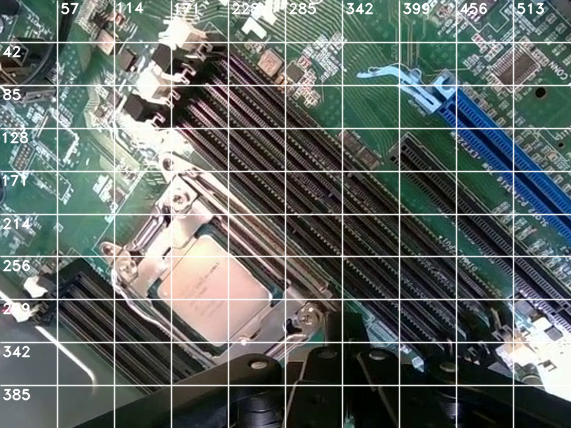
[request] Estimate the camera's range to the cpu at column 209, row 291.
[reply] 17.3 cm
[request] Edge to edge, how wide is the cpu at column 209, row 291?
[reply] 4.1 cm
